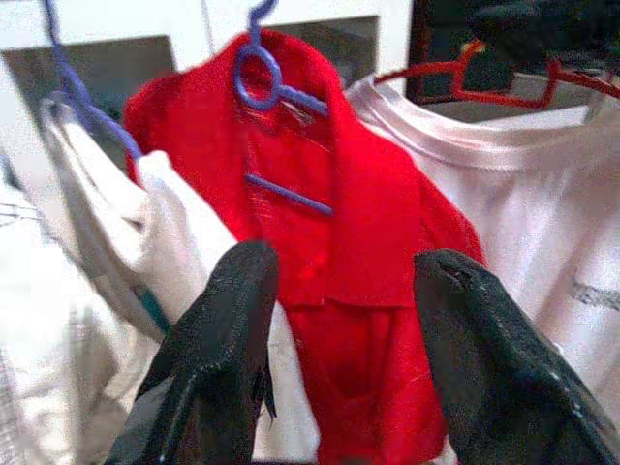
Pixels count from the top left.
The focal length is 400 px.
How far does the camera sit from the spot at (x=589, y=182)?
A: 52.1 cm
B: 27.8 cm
B

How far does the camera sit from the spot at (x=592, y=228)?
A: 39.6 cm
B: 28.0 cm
B

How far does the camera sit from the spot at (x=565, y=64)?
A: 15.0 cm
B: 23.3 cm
B

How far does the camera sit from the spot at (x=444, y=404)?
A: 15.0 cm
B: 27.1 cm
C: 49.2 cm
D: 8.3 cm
D

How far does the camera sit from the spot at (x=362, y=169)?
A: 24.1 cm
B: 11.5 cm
A

